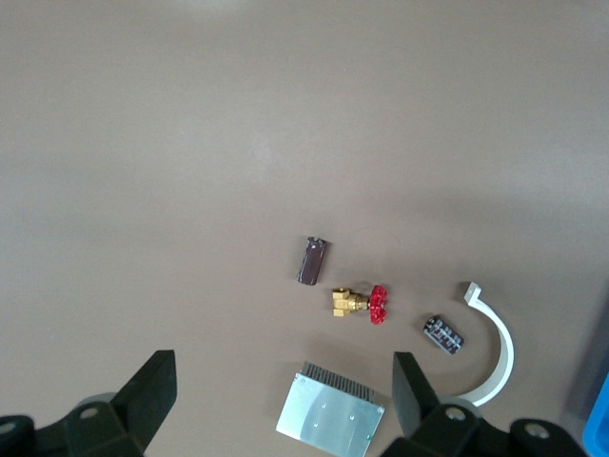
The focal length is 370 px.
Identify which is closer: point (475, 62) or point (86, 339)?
point (475, 62)

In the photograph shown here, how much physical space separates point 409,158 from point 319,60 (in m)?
0.17

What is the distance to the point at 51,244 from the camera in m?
0.59

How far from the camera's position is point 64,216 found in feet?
1.89

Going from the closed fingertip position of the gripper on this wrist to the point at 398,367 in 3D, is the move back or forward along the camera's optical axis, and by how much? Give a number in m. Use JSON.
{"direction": "back", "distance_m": 0.024}

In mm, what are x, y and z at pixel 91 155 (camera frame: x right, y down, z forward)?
(-326, -116, 553)

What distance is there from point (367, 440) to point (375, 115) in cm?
44.3

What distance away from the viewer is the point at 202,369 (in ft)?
1.89

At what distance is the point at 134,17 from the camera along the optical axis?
0.51 meters

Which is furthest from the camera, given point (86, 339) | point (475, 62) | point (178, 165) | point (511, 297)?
point (86, 339)

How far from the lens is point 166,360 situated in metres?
0.14

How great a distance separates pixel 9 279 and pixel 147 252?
0.26m

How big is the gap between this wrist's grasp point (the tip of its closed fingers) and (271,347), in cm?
40.7

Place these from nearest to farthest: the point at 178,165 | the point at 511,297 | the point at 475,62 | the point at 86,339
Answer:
1. the point at 475,62
2. the point at 511,297
3. the point at 178,165
4. the point at 86,339

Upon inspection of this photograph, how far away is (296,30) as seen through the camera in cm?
48.2

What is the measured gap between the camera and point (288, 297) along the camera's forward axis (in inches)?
21.17

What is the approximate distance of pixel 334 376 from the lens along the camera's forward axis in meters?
0.54

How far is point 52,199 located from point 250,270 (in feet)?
1.10

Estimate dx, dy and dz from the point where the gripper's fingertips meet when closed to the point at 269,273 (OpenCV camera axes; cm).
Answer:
(-4.5, -0.2, 37.3)

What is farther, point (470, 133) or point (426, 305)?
point (426, 305)

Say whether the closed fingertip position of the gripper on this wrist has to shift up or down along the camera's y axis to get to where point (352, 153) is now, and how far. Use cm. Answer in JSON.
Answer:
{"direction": "up", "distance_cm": 16.8}

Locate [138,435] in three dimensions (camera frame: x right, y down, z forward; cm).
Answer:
(-5.5, 6.7, 12.0)

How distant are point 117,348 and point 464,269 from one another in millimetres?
548

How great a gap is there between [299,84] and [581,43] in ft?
1.12

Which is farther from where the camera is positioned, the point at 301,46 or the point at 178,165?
the point at 178,165

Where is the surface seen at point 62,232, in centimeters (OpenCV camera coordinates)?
(-38.9, 0.0, 58.0)

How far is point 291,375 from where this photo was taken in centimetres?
55.5
